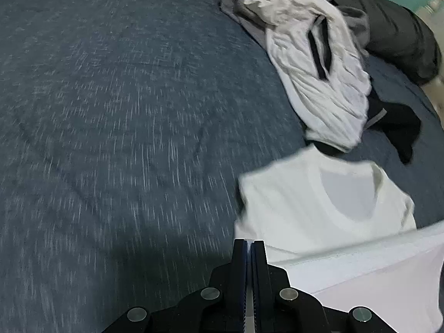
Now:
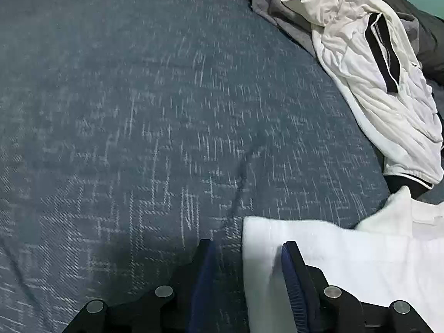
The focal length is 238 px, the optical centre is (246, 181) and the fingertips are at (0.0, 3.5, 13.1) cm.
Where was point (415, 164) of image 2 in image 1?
[329, 132]
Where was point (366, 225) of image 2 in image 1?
[276, 166]
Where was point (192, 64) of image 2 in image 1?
[173, 64]
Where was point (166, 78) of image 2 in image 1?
[157, 75]
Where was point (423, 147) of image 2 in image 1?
[340, 120]
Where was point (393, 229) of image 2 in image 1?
[301, 173]
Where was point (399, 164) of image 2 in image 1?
[315, 131]
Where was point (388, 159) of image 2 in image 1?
[308, 128]
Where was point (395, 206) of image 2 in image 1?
[303, 157]
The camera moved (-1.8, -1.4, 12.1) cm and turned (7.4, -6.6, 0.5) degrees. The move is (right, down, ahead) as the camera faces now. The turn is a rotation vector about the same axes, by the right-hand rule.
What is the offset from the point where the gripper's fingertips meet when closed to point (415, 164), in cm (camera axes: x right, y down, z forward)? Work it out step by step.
Same point in image 1: (329, 132)
Lens distortion: too large to triangulate
Estimated depth ≈ 20.6 cm
Right of the camera ≈ 18.1 cm
Down from the camera ≈ -1.8 cm
Offset = (right, down, depth) - fingertips = (18.1, -1.8, 20.6) - (0.0, 3.5, 13.1) = (18.1, -5.3, 7.5) cm
Would the fingertips close on that exact spot? no
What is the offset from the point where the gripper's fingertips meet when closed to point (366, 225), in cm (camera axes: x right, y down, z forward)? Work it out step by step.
Same point in image 1: (276, 166)
Lens distortion: too large to triangulate
Estimated depth ≈ 16.0 cm
Right of the camera ≈ 9.0 cm
Down from the camera ≈ 3.3 cm
Offset = (right, down, depth) - fingertips = (9.0, 3.3, 16.0) - (0.0, 3.5, 13.1) = (9.0, -0.2, 2.9) cm
Would the fingertips close on that exact spot? no
